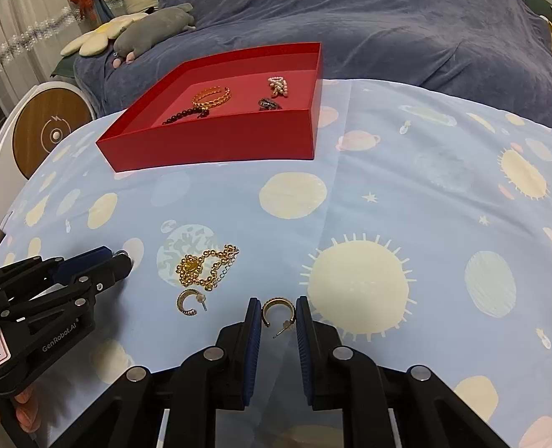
depth separation pixel (317,338) to pixel (81,301) ... 2.0 cm
the gold earring @ (278,312) depth value ... 14.0 cm
3D dist pixel (282,32) to the gold earring @ (278,312) ... 82.2 cm
pixel (317,338) / pixel (91,236) distance ... 23.5 cm
range to pixel (329,251) ... 15.8 cm
